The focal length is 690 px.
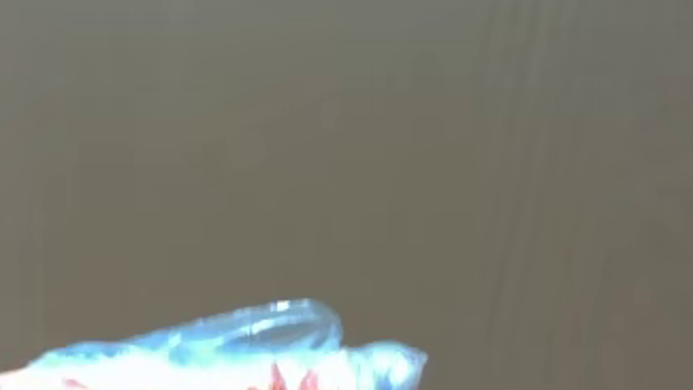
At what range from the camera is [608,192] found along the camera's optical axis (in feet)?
0.660

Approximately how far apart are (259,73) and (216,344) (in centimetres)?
17.8

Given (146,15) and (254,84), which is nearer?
(254,84)

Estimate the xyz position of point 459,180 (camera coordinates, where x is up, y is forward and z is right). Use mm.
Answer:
(5, 228, 37)

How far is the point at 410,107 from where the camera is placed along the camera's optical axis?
0.767 ft

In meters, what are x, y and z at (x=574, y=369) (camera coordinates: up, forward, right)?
(-0.054, 0.217, 0.071)

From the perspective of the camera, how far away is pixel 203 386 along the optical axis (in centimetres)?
9.6

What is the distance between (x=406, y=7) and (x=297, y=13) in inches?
1.82

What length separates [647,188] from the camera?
0.195 m

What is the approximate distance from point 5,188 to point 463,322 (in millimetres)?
289

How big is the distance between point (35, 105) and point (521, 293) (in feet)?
0.901

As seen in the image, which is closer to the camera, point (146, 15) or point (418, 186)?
point (418, 186)

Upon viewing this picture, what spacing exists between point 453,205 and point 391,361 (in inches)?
5.18

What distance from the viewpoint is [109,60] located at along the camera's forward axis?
32.2cm

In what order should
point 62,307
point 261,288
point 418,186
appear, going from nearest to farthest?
1. point 418,186
2. point 261,288
3. point 62,307

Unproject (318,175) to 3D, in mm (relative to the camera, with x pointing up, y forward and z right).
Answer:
(7, 261, -11)

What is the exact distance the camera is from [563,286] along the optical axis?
214 millimetres

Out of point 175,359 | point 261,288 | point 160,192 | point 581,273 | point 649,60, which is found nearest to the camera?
point 175,359

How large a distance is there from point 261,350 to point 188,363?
11 mm

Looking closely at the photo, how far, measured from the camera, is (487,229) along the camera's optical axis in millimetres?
225

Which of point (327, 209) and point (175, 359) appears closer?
point (175, 359)

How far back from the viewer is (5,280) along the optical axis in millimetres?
411

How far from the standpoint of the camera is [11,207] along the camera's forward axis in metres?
0.395
